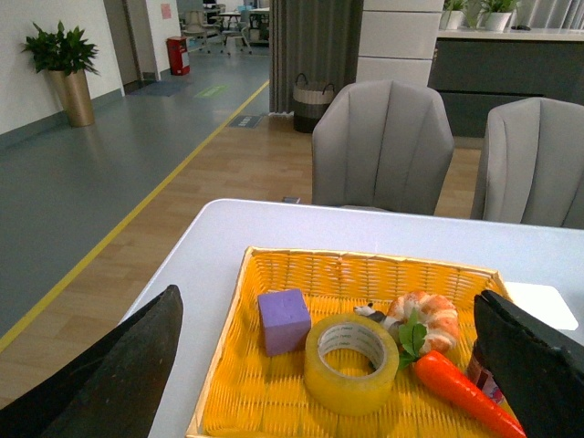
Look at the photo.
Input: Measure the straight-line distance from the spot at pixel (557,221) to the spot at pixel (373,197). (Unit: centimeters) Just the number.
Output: 54.1
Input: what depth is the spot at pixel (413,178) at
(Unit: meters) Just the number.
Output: 1.099
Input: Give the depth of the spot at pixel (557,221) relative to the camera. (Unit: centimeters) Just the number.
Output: 107.3
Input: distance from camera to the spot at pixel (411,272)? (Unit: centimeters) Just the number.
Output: 54.9
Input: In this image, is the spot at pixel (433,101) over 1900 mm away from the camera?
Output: No
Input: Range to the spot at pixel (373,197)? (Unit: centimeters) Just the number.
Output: 118.2
